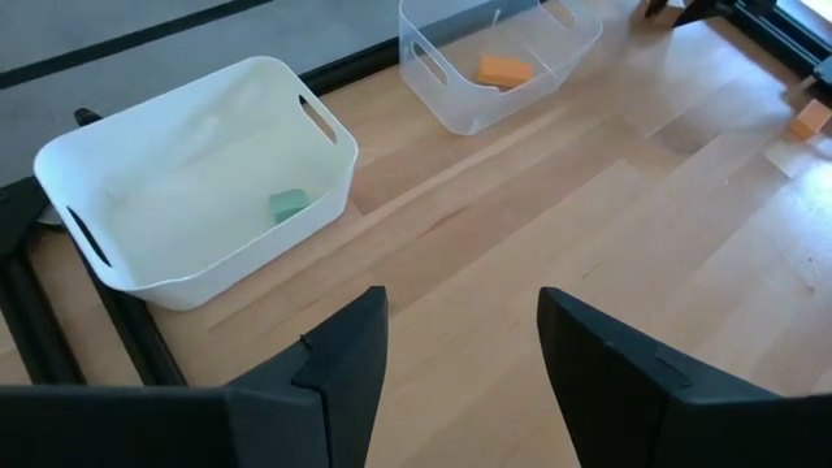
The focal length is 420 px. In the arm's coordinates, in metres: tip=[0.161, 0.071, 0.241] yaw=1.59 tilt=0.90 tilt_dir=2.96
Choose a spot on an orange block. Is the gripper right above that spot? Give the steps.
Orange block: at (505, 69)
Spot straight below the gripper: (355, 422)
Gap right in the picture ~ 0.138 m
Gap up in the picture ~ 0.375 m
Picture right, in the arm's axes = (cos(yaw), sin(yaw)) = (cos(1.59), sin(1.59)) = (-0.019, 1.000)
Picture up, in the arm's axes = (-sin(yaw), cos(yaw)) = (-1.000, -0.019)
Move = gap right * picture right + gap up * picture up = 0.138 * (-0.019, 1.000) + 0.375 * (-1.000, -0.019) = (-0.378, 0.131) m
New position = tip + move = (0.161, 0.071) + (-0.378, 0.131) = (-0.217, 0.202) m
Distance to move = sqrt((-0.378)**2 + 0.131**2) = 0.400 m
Lined up (within 0.02 m)? 0.400 >= 0.02, so no
